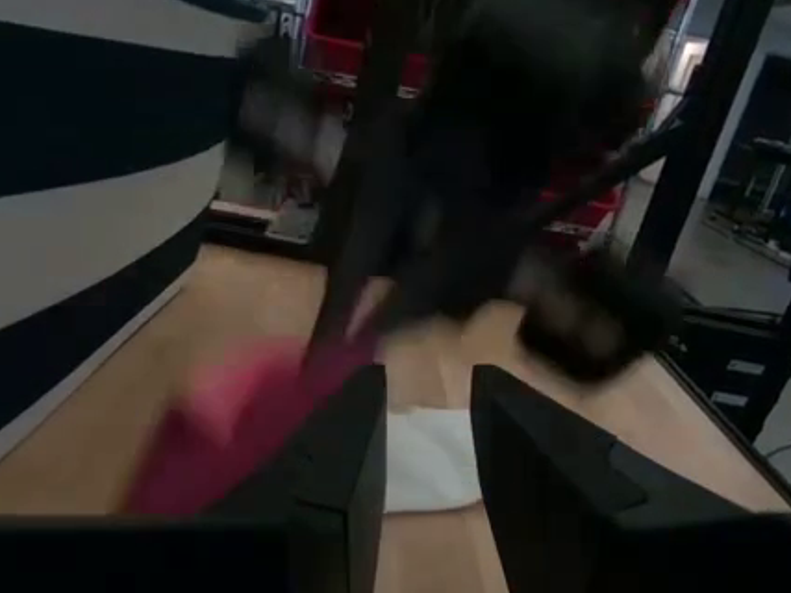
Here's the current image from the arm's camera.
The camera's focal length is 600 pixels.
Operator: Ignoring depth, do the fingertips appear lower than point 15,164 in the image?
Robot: Yes.
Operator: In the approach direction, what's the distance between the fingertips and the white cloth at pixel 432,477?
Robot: Approximately 0.209 metres.
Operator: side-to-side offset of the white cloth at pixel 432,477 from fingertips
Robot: About 0.023 metres right, I think.
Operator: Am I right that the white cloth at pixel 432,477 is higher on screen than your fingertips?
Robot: No.
